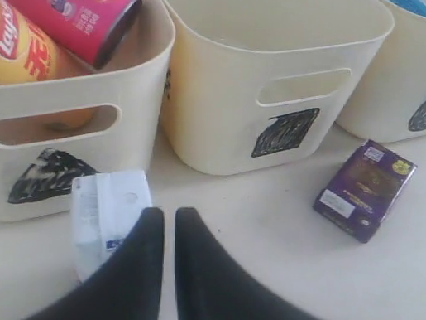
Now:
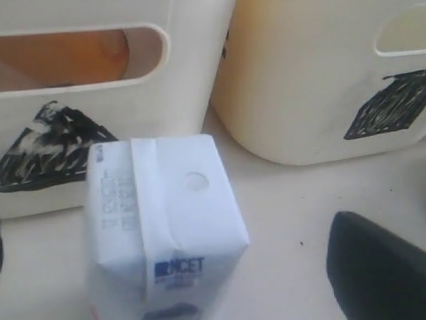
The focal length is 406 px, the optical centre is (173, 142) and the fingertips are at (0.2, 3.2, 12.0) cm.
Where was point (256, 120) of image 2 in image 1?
[191, 145]
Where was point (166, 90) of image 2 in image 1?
[121, 137]
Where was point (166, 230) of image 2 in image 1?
[113, 224]
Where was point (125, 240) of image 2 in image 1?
[91, 231]
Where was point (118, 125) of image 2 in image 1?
[91, 158]
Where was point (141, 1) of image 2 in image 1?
[102, 93]
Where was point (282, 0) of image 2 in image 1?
[197, 75]
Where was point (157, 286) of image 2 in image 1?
[107, 253]
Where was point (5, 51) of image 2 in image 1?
[21, 123]
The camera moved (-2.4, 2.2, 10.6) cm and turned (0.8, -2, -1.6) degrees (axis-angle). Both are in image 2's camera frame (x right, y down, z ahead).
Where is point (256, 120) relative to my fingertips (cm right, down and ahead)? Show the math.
Same point in image 1: (191, 145)
Lens distortion: small
With the camera's turn undone = (191, 145) rotated by (-0.8, 2, 1.6) degrees = (205, 151)
Shift in x = 205 - 256 = -51 px
Pixels from centre = 205 - 173 = 32 px
Depth = (focal length × move right - pixels from centre × move ahead) / shift = (406 × (-2.4) - 32 × 10.6) / (-51) = (-974.4 - 339.2) / (-51) = -1313.6 / (-51) = 25.8 cm
Right of the camera = (x - centre x) × depth / focal length = (256 - 173) × 25.8 / 406 = 5.3 cm
Down from the camera = (y - centre y) × depth / focal length = (120 - 142) × 25.8 / 406 = -1.4 cm
Offset = (right, down, depth) - fingertips = (5.3, -1.4, 25.8) - (0.2, 3.2, 12.0) = (5.1, -4.6, 13.8) cm
Between the fingers? no
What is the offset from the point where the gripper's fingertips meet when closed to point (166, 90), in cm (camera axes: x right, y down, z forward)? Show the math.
Same point in image 1: (121, 137)
Lens distortion: small
With the camera's turn undone = (121, 137) rotated by (-0.8, 2, 1.6) degrees = (135, 141)
Shift in y = 141 - 90 = 51 px
Pixels from centre = 141 - 142 = -1 px
Depth = (focal length × move down - pixels from centre × move ahead) / shift = (406 × 2.2 - (-1) × 10.6) / 51 = (893.2 - (-10.6)) / 51 = 903.8 / 51 = 17.7 cm
Right of the camera = (x - centre x) × depth / focal length = (166 - 173) × 17.7 / 406 = -0.3 cm
Down from the camera = (y - centre y) × depth / focal length = (90 - 142) × 17.7 / 406 = -2.3 cm
Offset = (right, down, depth) - fingertips = (-0.3, -2.3, 17.7) - (0.2, 3.2, 12.0) = (-0.5, -5.5, 5.7) cm
Between the fingers? no
